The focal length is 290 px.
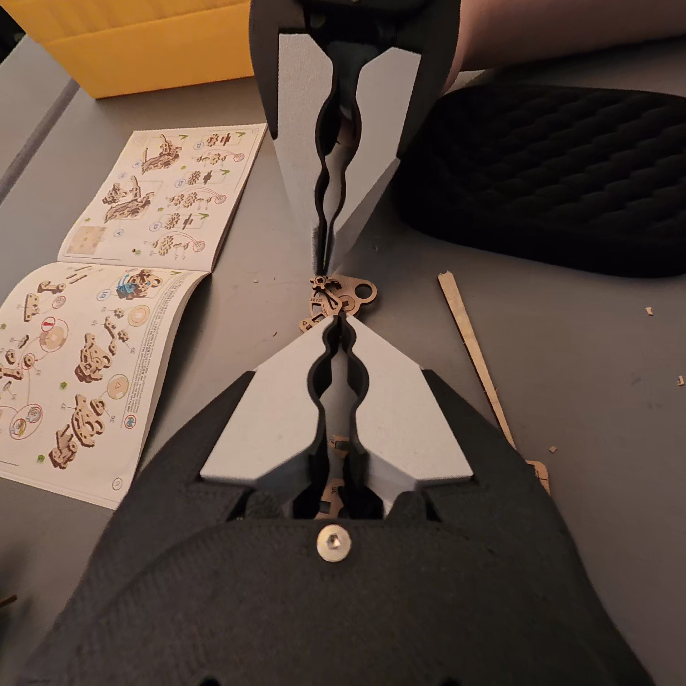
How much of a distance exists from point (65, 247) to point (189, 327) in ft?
0.48

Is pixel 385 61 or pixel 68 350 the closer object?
pixel 385 61

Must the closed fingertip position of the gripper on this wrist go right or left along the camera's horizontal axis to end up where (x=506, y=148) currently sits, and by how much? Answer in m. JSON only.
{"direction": "right", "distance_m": 0.102}

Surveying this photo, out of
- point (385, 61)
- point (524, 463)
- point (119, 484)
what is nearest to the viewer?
point (524, 463)

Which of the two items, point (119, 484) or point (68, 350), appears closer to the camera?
point (119, 484)

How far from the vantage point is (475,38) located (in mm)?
198

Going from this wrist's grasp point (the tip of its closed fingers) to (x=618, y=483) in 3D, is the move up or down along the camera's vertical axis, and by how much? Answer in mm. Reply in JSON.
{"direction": "down", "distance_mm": 76}

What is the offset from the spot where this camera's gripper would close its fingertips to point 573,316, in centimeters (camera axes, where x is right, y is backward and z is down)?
(12.4, -0.2, 0.0)

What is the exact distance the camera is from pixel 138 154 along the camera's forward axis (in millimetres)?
269

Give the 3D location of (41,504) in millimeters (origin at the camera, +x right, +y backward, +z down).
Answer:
(-172, -164, 92)

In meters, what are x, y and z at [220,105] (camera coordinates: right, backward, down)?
(-0.118, -0.277, -0.229)

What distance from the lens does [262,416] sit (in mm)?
80

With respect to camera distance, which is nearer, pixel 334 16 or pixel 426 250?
pixel 334 16

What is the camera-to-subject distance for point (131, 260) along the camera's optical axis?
22.0 centimetres

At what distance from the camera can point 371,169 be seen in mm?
136

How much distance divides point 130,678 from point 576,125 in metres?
0.28

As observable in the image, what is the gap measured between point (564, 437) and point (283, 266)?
0.18 meters

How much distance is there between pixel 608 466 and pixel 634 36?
300 mm

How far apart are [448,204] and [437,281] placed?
4.5cm

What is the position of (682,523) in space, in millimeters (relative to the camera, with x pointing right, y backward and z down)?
(139, -118, 74)

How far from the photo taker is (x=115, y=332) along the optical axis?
7.13 inches

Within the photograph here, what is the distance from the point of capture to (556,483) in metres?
0.13

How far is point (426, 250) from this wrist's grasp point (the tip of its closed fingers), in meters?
0.08

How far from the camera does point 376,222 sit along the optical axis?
19.8 centimetres

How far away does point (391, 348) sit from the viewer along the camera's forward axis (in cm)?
10.7

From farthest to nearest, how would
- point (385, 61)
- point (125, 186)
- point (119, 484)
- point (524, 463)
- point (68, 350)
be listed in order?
point (125, 186) → point (68, 350) → point (119, 484) → point (385, 61) → point (524, 463)

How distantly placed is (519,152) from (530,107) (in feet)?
0.13
